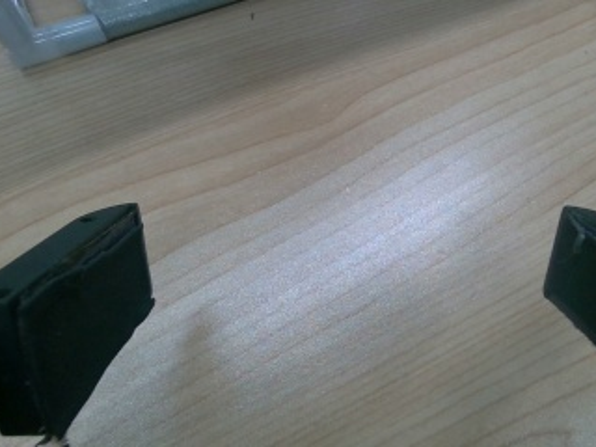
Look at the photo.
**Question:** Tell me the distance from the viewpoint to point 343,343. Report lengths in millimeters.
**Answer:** ~118 mm

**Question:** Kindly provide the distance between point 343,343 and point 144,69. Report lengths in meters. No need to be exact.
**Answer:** ~0.13 m

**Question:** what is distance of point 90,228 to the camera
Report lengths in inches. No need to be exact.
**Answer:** ~3 in

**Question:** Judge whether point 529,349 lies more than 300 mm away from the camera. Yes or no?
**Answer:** No

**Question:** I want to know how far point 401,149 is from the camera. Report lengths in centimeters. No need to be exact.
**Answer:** ~15 cm

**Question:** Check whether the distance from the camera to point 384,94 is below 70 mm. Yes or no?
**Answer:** No

